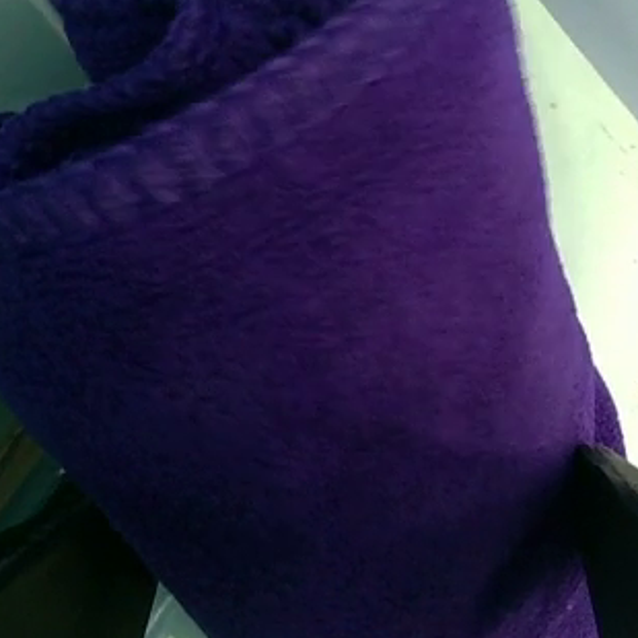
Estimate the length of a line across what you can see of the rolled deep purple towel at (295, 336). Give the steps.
Physical span: about 6.6 cm
Endpoints: (11, 409), (560, 269)
Apparent span = sqrt((560 - 11)^2 + (409 - 269)^2) = 567 px
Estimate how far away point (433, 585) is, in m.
0.110
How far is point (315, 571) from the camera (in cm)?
10.0
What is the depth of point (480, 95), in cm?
8.0
